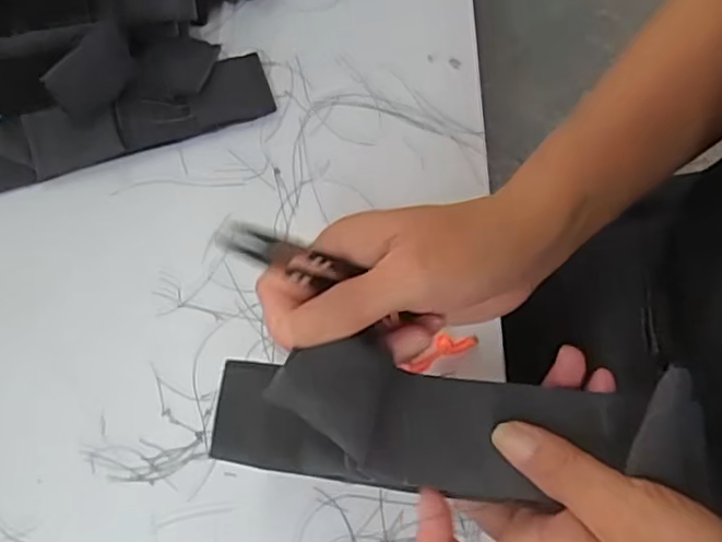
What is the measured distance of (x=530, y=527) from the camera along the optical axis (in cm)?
24.3

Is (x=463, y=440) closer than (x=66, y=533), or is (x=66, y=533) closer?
(x=463, y=440)

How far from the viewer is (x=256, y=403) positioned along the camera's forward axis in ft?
0.861

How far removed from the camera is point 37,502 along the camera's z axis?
322 millimetres

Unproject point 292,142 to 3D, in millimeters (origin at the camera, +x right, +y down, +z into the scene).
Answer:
(-44, -81, 408)

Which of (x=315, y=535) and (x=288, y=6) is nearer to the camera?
(x=315, y=535)

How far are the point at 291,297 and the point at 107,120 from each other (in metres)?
0.211

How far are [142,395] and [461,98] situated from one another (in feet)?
0.886

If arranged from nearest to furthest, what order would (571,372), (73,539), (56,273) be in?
(571,372) < (73,539) < (56,273)

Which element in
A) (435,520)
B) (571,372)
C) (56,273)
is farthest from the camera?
(56,273)

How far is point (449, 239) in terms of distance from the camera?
0.243 metres

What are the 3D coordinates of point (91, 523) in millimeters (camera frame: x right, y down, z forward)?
(-136, 127, 321)

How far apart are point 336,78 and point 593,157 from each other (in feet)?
0.676

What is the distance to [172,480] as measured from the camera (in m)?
0.330

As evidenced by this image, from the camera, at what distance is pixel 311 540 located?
1.066ft

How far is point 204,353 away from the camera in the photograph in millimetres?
356

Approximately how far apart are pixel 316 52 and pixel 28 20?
17.7 cm

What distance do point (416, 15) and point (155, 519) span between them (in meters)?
0.358

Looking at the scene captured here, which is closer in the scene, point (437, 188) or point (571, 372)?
point (571, 372)

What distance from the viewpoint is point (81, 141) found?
386mm

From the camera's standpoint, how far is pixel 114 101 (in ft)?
1.277

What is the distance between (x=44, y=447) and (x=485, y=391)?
0.750 ft

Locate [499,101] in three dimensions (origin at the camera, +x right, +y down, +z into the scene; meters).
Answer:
(0.292, -0.358, 1.381)
